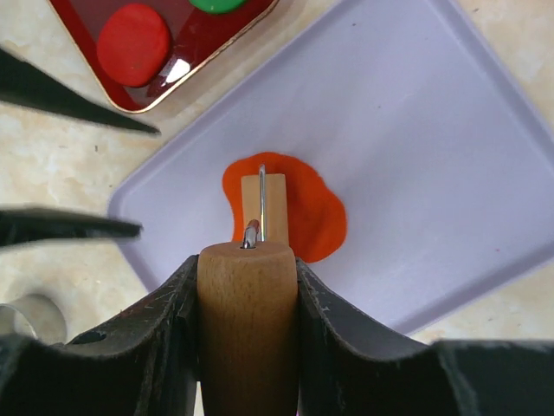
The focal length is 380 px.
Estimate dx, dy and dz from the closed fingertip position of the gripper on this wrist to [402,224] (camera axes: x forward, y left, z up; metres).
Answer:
(0.127, -0.102, 0.009)

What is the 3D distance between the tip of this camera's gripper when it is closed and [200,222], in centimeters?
16.8

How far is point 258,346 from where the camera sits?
10.1 cm

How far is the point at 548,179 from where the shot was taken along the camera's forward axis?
0.829 ft

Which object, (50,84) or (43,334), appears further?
(43,334)

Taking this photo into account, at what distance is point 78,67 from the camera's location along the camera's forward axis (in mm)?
316

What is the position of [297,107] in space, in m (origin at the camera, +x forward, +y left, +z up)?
(0.282, -0.015, 0.075)

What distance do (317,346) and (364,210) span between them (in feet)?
0.678

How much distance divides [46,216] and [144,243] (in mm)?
169

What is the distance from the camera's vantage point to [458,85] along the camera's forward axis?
0.844ft

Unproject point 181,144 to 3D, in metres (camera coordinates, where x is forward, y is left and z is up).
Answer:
(0.304, 0.079, 0.052)

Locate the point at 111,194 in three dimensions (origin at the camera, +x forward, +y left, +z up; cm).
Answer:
(32.5, 14.8, 1.2)

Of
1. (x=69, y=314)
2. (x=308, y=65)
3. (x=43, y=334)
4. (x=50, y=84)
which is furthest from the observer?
(x=69, y=314)

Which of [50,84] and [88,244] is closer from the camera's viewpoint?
[50,84]

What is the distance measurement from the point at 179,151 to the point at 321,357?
0.257m

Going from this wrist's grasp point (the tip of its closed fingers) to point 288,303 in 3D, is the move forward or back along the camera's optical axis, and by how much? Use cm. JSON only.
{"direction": "back", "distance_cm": 4.2}

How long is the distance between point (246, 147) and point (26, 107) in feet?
0.554

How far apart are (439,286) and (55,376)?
0.909 ft

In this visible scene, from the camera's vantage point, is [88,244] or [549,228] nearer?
[549,228]

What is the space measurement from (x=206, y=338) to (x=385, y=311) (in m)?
0.210

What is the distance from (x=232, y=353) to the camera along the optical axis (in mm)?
101

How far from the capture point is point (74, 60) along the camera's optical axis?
12.46 inches

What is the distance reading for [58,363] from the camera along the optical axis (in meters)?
0.040

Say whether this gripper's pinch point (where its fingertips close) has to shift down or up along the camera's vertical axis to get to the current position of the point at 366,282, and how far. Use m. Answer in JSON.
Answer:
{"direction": "down", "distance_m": 0.034}

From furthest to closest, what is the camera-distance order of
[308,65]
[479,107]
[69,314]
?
[69,314] > [308,65] > [479,107]

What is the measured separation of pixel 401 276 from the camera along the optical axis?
0.918 feet

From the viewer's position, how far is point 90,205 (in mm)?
331
